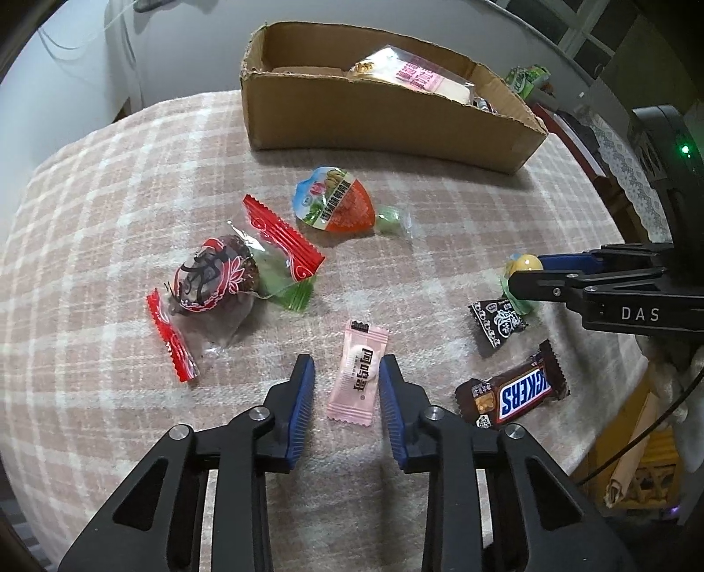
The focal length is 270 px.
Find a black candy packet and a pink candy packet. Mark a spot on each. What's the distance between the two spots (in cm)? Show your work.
Black candy packet: at (497, 318), depth ≈ 14.1 cm
Pink candy packet: at (353, 396), depth ≈ 12.3 cm
Difference in the image plane ≈ 9.2 cm
Depth difference = 14.1 - 12.3 = 1.8 cm
Straight-line distance = √(difference in the image plane² + depth difference²) = √(9.2² + 1.8²) = 9.4 cm
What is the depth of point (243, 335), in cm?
12.5
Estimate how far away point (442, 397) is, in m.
0.130
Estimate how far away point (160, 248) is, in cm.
13.3
